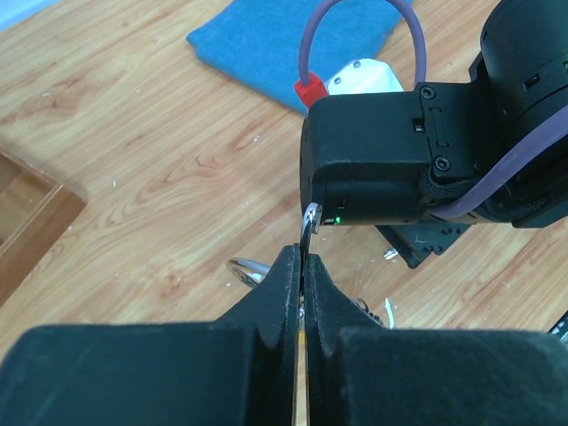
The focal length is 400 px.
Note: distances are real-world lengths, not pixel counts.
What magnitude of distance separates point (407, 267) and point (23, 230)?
1.223 feet

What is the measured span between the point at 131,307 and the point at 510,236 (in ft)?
1.29

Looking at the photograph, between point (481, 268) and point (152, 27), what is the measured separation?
1.640 ft

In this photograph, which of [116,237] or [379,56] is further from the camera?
[379,56]

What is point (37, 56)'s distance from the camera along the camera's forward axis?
1.701 feet

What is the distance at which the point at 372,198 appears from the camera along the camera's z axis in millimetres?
185

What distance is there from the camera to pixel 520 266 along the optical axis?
38.9 centimetres

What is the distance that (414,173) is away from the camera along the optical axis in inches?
6.82

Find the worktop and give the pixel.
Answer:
(155, 137)

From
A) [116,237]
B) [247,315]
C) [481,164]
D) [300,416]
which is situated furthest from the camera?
[116,237]

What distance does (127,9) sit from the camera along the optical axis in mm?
540

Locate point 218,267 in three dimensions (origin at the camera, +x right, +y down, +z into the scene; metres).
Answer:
(-0.066, 0.055, 0.407)

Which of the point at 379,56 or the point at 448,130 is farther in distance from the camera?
the point at 379,56

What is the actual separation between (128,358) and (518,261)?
1.443 ft

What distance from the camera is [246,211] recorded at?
0.43 m

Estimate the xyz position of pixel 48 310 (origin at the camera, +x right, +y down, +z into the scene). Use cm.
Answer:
(-23.4, 9.6, 40.1)

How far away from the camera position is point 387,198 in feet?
0.61

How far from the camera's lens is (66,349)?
0.111 ft

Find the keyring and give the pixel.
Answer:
(308,226)
